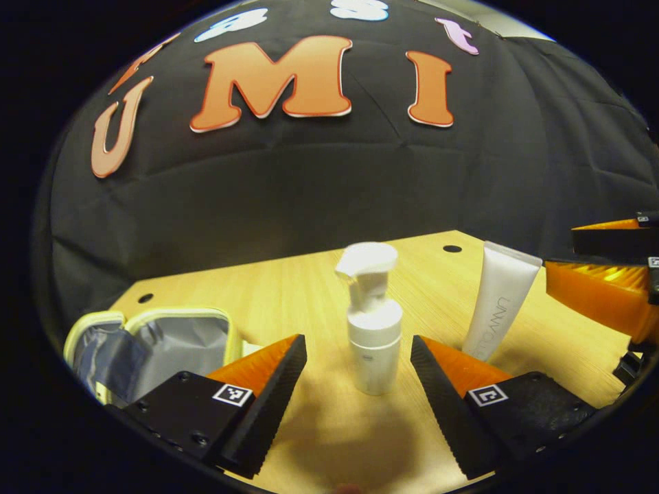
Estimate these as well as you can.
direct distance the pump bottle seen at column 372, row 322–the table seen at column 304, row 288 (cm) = 31.4
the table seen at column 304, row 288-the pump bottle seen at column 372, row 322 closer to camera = pump bottle
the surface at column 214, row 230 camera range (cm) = 51.5
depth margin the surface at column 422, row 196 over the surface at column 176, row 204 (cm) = 12.2
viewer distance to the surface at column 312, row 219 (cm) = 55.6
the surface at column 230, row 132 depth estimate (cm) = 40.4
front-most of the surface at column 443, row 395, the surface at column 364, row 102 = surface at column 443, row 395
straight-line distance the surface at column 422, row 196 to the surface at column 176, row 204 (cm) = 66.9
